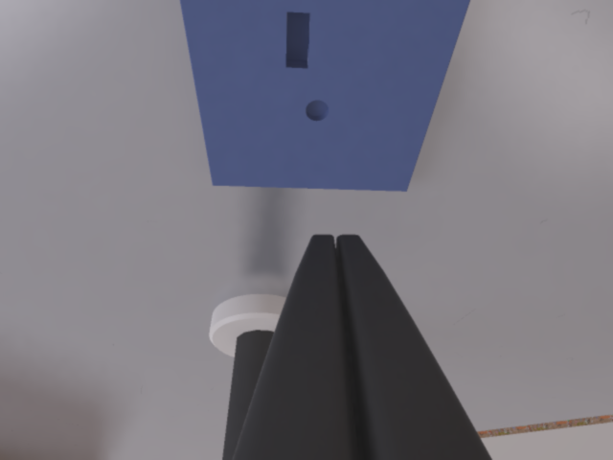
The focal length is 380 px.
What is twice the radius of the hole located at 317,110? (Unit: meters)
0.011m
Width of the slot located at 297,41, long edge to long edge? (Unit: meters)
0.009m
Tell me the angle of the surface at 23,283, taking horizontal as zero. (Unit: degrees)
0°
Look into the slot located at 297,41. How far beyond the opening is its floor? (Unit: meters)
0.008m
